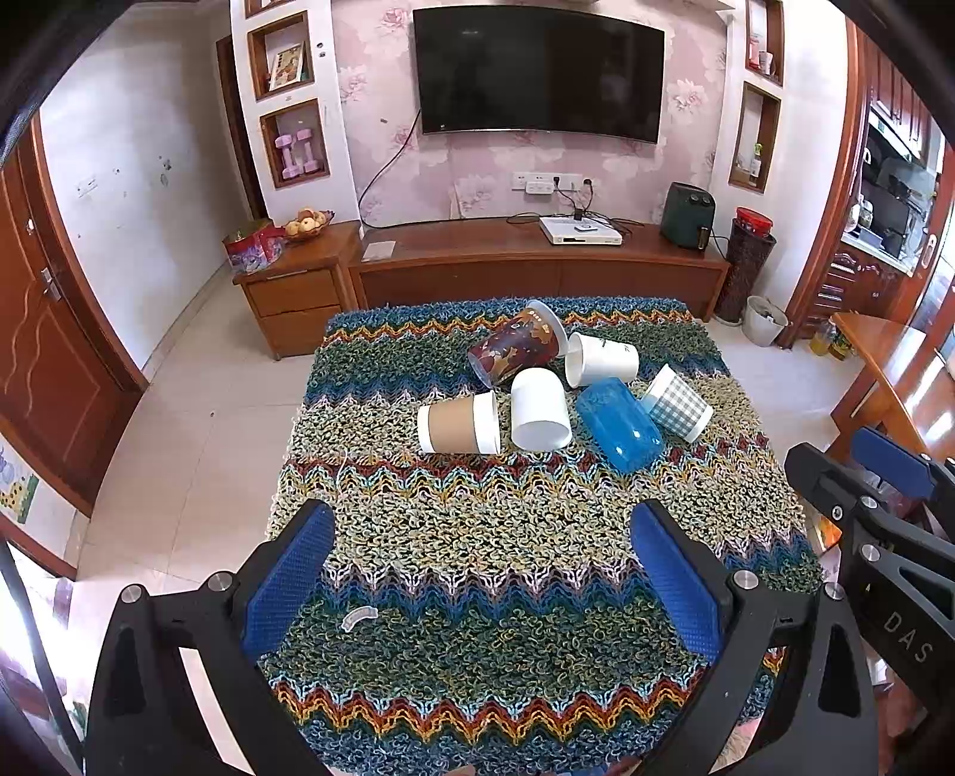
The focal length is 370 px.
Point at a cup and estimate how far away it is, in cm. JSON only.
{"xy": [538, 402], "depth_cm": 39.8}
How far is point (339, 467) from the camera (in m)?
0.408
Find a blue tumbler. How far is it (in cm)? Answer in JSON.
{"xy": [621, 427], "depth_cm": 38.0}
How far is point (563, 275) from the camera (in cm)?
144.2
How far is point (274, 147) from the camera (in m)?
1.157
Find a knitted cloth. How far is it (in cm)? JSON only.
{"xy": [522, 645], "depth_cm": 27.9}
